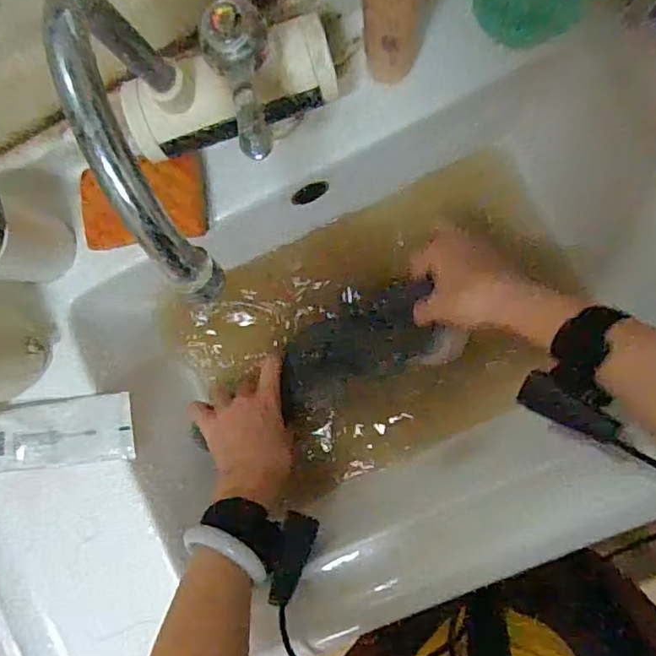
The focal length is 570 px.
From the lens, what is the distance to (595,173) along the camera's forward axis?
1.598ft

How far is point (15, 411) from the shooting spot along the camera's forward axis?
1.548 ft

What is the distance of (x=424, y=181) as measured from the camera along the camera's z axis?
1.794ft

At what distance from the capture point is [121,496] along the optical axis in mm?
486

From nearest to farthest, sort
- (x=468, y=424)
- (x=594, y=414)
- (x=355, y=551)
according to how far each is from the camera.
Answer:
(x=594, y=414), (x=355, y=551), (x=468, y=424)

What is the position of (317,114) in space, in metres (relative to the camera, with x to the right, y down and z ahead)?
(-0.009, -0.173, 0.475)

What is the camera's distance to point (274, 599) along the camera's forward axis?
0.439 metres

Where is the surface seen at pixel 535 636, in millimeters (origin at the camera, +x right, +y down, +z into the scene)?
(164, 244, 451)

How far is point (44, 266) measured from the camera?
0.476 m

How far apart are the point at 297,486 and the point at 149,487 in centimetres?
13.8

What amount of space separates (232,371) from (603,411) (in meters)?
0.328

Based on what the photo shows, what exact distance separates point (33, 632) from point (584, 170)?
617 millimetres

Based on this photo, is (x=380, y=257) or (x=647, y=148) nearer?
(x=647, y=148)

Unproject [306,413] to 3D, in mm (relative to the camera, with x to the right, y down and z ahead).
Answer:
(-23, 88, 582)

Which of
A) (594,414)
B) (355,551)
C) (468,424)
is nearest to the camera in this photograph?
(594,414)

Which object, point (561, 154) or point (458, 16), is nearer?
point (458, 16)

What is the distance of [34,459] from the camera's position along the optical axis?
1.573ft

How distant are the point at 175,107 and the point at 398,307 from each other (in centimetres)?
28.6

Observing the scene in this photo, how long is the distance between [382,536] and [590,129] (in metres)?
0.370

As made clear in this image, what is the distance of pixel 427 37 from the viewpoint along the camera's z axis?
1.512 feet

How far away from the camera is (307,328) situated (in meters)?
0.586

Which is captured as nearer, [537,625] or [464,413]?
[537,625]

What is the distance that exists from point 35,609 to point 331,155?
1.544 ft
